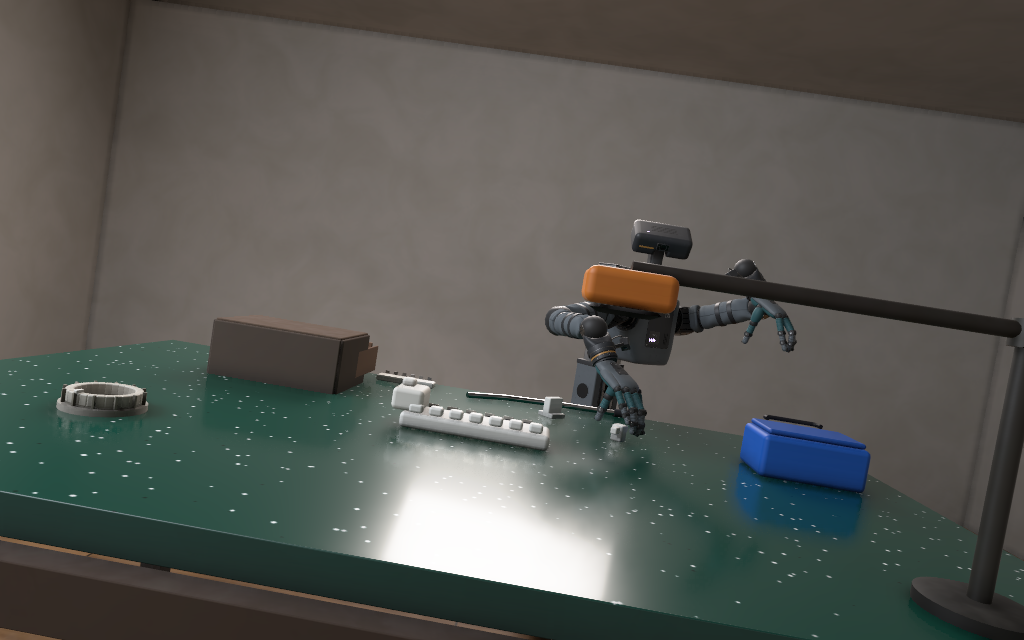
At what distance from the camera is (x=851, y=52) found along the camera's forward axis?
353.5cm

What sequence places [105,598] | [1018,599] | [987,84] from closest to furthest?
[105,598], [1018,599], [987,84]

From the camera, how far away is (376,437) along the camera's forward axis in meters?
1.188

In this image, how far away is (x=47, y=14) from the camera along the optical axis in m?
3.796

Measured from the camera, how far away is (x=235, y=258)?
4476 mm

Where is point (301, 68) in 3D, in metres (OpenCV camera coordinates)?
(-1.410, -1.685, 4.402)

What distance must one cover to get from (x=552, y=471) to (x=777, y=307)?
0.943 meters

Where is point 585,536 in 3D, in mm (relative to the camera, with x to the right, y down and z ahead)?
(96, 282, 856)

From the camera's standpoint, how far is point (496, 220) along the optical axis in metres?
4.362

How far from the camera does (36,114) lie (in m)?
3.833

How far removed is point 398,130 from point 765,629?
4155 millimetres

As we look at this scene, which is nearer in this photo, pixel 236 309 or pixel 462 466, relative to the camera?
pixel 462 466

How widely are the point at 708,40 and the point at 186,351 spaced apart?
319.8 centimetres

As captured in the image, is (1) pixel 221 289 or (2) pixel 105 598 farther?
(1) pixel 221 289

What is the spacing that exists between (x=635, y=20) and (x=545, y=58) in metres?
0.870

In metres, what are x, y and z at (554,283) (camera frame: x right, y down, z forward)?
(0.282, -0.242, 4.355)

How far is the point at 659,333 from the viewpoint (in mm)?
2058

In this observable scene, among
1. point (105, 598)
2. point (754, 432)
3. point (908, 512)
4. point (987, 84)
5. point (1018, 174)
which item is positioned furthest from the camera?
point (1018, 174)

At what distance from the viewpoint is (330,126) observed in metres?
4.405

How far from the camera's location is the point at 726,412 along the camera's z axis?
14.169ft

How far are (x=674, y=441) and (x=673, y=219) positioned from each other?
2.932m

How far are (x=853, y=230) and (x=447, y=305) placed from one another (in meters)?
2.679
